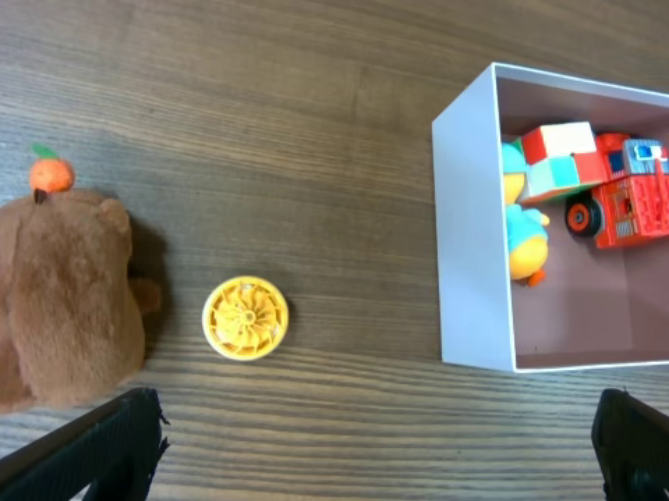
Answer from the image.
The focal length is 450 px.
Pushing the brown plush toy near (46, 306) to the red toy near (625, 213) moves it, in depth from the camera, farther
The red toy near (625, 213) is the target; the vertical direction the yellow disc near (247, 311) needs to travel in the image is up.
The side of the image the yellow disc near (247, 311) must move toward to reach the brown plush toy near (46, 306) is the left.
Considering only the image's vertical axis, the way the red toy near (625, 213) lies from the brown plush toy near (46, 306) is up.
For the yellow disc near (247, 311) to get to the red toy near (625, 213), it must be dragged across the image to the right.
